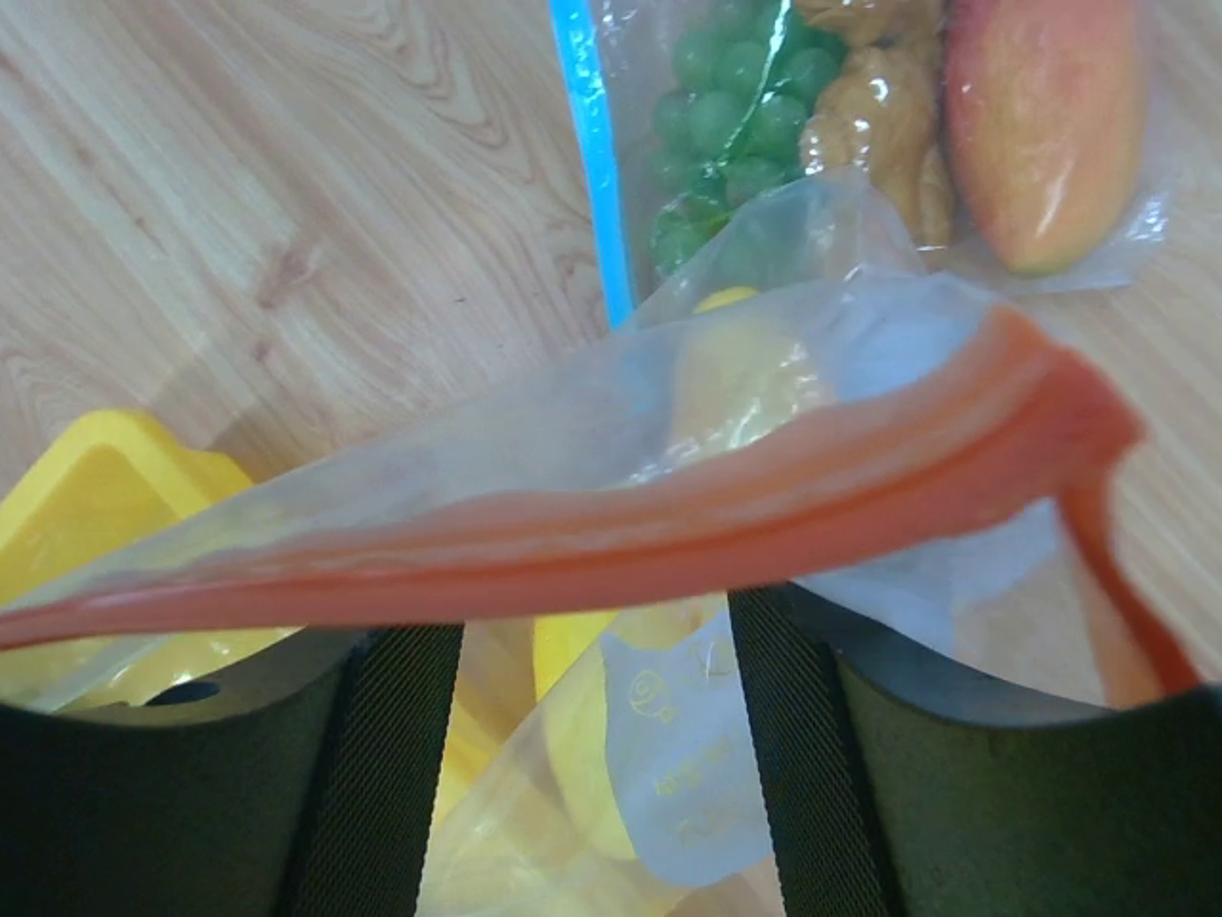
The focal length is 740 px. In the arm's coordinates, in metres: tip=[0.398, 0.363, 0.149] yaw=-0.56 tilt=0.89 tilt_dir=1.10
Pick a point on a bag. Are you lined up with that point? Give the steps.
Bag: at (711, 104)
Spot straight below the gripper: (638, 515)
Error right in the picture ≈ 0.026 m
Error up in the picture ≈ 0.132 m
Picture right, in the arm's axes = (cos(yaw), sin(yaw)) = (cos(-0.56), sin(-0.56)) = (0.847, -0.531)
Picture up, in the arm's axes = (-sin(yaw), cos(yaw)) = (0.531, 0.847)
Move = error right × picture right + error up × picture up = 0.026 × (0.847, -0.531) + 0.132 × (0.531, 0.847) = (0.092, 0.098) m
Target = tip + move = (0.398, 0.363) + (0.092, 0.098) = (0.490, 0.461) m
Distance to move = √(0.092² + 0.098²) = 0.134 m
Lined up (within 0.02 m)? 0.134 ≥ 0.02, so no
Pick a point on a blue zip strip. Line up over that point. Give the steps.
Blue zip strip: at (575, 27)
Spot straight below the gripper: (638, 515)
Error right in the picture ≈ -0.017 m
Error up in the picture ≈ 0.163 m
Picture right, in the arm's axes = (cos(yaw), sin(yaw)) = (cos(-0.56), sin(-0.56)) = (0.847, -0.531)
Picture up, in the arm's axes = (-sin(yaw), cos(yaw)) = (0.531, 0.847)
Move = error right × picture right + error up × picture up = -0.017 × (0.847, -0.531) + 0.163 × (0.531, 0.847) = (0.072, 0.147) m
Target = tip + move = (0.398, 0.363) + (0.072, 0.147) = (0.470, 0.510) m
Distance to move = √(0.072² + 0.147²) = 0.164 m
Lined up already (within 0.02 m)? 0.164 ≥ 0.02, so no
